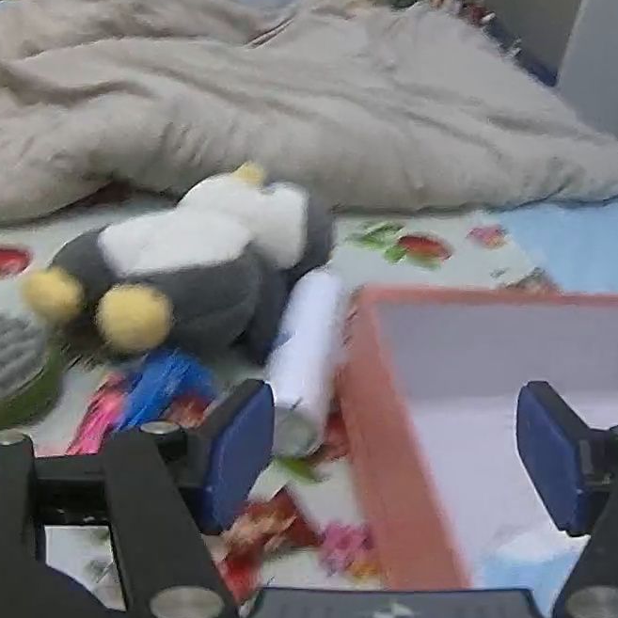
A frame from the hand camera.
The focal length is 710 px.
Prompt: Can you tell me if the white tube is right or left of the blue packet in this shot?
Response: right

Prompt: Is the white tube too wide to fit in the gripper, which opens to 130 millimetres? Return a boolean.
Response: false

